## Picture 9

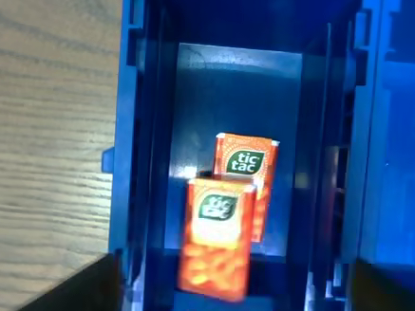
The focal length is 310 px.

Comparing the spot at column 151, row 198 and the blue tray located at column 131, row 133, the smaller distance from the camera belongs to the blue tray located at column 131, row 133.
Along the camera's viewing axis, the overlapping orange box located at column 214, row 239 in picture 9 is 154 mm out.
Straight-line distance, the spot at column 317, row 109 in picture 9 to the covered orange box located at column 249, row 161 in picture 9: 45 mm.
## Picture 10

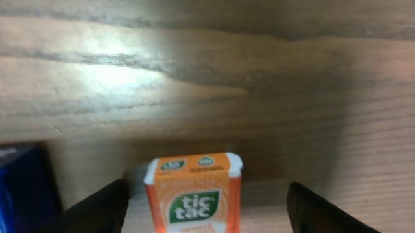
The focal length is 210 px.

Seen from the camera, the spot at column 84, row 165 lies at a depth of 93 mm.
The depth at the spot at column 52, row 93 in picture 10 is 82 mm.
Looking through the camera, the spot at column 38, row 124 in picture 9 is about 205 mm away.
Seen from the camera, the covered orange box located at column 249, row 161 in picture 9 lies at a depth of 169 mm.
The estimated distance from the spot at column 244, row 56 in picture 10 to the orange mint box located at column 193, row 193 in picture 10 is 57 mm.
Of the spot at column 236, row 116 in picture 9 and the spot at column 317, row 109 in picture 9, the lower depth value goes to the spot at column 317, row 109 in picture 9.
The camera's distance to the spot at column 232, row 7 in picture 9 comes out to 140 mm.
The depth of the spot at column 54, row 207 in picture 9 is 206 mm.
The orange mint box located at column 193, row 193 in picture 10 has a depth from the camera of 77 mm.
